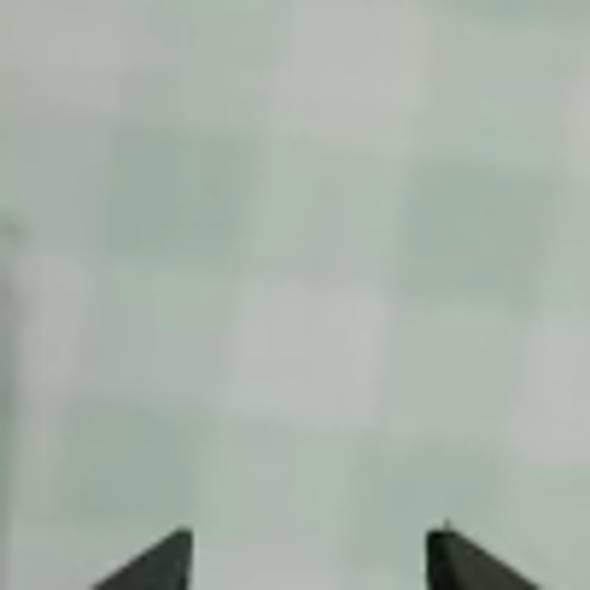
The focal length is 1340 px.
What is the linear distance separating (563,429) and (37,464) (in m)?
0.149

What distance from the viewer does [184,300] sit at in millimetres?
374

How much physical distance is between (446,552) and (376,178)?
0.198 metres

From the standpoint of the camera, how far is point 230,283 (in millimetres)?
373

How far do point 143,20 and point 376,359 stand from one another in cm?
11.4

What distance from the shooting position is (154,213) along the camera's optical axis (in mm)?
372

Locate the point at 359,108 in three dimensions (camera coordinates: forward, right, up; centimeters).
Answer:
(36.8, 1.8, 5.1)

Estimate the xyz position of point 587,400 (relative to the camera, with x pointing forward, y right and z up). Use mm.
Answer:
(373, 82, -29)

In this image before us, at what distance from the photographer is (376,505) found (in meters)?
0.378

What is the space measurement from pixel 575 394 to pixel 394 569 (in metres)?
0.071

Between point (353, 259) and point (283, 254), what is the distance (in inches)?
0.77

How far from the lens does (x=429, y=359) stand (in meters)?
0.373

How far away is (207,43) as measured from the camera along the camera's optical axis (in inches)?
14.46

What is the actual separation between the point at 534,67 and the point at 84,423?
16.0 cm

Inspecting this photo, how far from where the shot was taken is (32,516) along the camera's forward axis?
38.2cm

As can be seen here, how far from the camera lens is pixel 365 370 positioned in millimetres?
374

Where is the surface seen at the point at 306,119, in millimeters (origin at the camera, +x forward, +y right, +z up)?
(368, 3, 48)

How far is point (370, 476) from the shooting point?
0.377 meters
